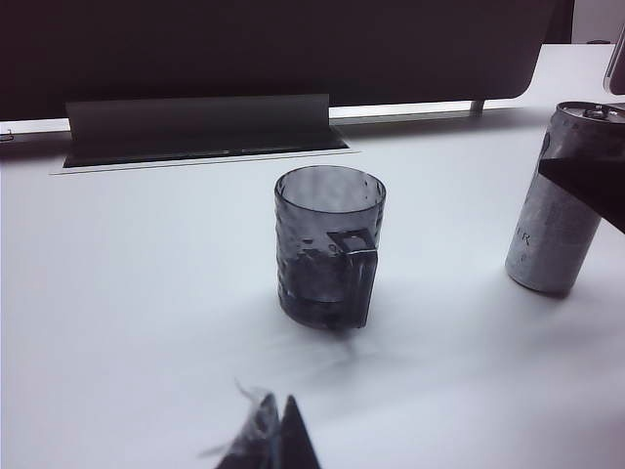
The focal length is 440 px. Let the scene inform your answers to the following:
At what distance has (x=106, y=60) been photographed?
585mm

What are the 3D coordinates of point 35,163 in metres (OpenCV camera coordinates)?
(-0.348, -0.088, 0.544)

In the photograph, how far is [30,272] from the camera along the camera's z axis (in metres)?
0.364

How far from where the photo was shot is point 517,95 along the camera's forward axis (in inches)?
32.40

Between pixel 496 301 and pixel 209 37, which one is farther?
pixel 209 37

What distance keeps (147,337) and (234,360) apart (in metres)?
0.065

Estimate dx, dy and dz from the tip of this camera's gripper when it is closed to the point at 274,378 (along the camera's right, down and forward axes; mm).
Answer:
(-20, 53, 187)

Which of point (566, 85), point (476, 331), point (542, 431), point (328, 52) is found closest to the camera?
point (542, 431)

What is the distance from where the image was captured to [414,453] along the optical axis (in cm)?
24.3

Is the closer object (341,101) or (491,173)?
(491,173)

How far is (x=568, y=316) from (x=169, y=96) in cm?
56.1

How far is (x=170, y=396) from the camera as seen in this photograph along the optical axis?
10.52 inches

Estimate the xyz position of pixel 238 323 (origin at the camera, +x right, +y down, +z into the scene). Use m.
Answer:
(-0.060, 0.064, 0.323)

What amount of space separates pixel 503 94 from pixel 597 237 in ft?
1.459

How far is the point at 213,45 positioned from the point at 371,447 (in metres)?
0.558

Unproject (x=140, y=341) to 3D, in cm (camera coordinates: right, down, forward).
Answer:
(-12.3, 7.2, 30.4)

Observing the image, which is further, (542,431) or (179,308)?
(179,308)

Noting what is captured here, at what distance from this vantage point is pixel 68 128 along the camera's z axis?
0.623 meters

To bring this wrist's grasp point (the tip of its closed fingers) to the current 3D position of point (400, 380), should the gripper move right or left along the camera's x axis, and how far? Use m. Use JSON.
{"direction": "right", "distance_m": 0.061}

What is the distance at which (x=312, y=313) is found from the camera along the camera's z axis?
0.315 m

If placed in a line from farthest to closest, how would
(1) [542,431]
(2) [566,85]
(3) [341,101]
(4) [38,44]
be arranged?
(2) [566,85]
(3) [341,101]
(4) [38,44]
(1) [542,431]

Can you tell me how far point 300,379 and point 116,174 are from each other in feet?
1.233

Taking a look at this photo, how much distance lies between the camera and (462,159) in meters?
0.624

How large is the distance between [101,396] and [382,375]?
0.172 m

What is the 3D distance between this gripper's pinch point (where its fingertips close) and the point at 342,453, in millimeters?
168

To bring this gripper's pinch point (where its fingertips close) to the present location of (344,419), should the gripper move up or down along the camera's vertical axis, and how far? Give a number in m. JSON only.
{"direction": "down", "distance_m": 0.069}

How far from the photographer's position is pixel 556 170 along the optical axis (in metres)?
0.314
